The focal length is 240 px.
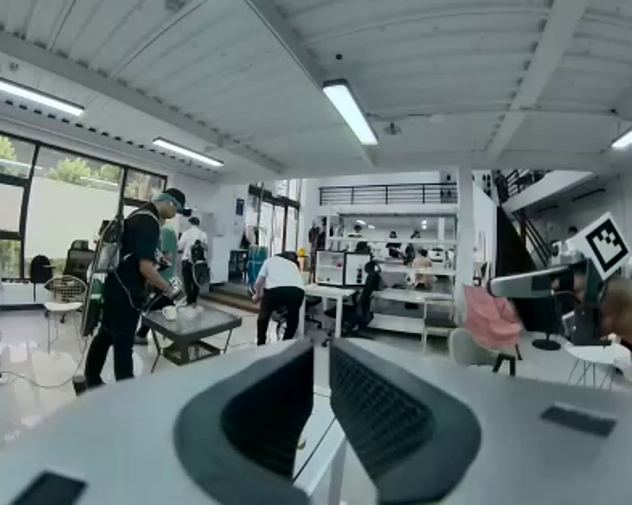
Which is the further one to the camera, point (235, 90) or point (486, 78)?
point (235, 90)

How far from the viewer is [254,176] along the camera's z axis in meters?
4.697

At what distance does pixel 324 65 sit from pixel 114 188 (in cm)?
409.4

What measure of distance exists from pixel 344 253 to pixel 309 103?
6.011ft

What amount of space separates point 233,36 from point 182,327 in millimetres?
2246

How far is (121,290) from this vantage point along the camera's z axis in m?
1.368

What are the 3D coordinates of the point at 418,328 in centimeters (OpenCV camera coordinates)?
(145.0, 110.7, 325.7)

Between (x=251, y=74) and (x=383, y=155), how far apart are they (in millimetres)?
2600

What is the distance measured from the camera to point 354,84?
1.987 m

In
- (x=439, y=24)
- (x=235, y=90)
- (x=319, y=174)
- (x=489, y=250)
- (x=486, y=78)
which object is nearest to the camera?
(x=439, y=24)

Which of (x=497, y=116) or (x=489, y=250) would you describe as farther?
(x=489, y=250)

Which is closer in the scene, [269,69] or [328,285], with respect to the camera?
[269,69]

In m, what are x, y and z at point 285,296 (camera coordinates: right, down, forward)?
(-0.332, 0.486, 2.631)

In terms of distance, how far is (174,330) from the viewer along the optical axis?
1538 mm

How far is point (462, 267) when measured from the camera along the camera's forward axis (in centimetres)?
335.7

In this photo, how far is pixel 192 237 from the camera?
3.880m

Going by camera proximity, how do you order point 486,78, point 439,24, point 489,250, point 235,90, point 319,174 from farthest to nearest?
point 489,250
point 319,174
point 235,90
point 486,78
point 439,24

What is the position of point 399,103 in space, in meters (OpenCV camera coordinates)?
(0.906, -1.587, 2.232)

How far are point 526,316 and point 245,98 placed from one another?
9.531ft

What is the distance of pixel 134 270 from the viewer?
4.607 feet

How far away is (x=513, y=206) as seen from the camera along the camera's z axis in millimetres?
6470

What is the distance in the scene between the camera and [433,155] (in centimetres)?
352.4

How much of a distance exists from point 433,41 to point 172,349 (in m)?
3.237
